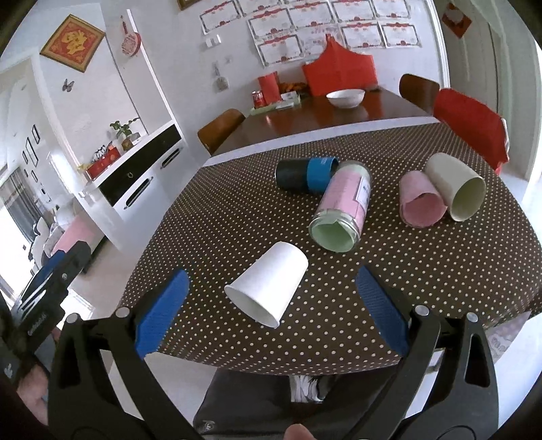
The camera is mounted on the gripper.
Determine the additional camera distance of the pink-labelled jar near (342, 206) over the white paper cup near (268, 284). I'd say 47 millimetres.
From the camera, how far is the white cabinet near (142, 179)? It's about 1173 millimetres away.
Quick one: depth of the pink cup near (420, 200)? Maybe 241 millimetres.
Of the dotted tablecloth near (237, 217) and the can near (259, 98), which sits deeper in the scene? The can is more distant.
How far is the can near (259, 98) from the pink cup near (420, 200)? I get 1157 millimetres.
